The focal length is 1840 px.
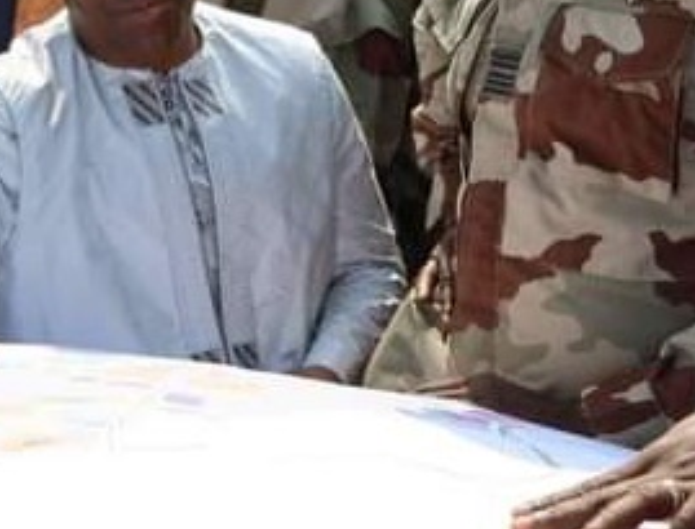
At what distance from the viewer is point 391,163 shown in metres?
3.92

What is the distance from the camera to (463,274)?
8.32 feet

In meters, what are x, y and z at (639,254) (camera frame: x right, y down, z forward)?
(0.37, -0.01, 2.33)

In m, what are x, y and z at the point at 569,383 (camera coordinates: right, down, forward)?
(0.29, 0.15, 2.39)

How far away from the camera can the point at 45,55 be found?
2.63 m

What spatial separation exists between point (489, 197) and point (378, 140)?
1.40 meters

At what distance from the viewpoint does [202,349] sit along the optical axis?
2.51m

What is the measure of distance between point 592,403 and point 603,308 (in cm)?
14

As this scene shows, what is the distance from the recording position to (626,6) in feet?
7.63

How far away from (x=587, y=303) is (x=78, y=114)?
76 cm

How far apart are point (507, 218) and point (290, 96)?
43 cm

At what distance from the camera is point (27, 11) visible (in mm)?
12971

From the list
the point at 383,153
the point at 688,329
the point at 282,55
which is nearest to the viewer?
the point at 688,329

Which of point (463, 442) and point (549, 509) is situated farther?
point (463, 442)

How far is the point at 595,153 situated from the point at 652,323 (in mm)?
230

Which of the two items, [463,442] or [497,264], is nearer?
[463,442]

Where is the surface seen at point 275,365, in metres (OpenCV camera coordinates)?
(-0.10, 0.14, 2.57)

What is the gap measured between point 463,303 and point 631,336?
27 centimetres

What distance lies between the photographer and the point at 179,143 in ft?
8.48

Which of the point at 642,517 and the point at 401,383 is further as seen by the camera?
the point at 401,383

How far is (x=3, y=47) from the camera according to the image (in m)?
3.32

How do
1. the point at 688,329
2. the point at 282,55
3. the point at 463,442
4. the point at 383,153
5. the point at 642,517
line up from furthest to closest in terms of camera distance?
1. the point at 383,153
2. the point at 282,55
3. the point at 688,329
4. the point at 463,442
5. the point at 642,517

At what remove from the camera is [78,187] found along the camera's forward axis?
252 centimetres
